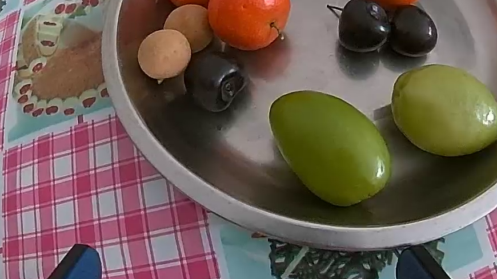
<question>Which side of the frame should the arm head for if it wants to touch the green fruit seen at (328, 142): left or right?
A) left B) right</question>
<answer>B) right</answer>
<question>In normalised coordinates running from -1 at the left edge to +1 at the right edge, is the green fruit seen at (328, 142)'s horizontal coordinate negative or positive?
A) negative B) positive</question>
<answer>B) positive</answer>
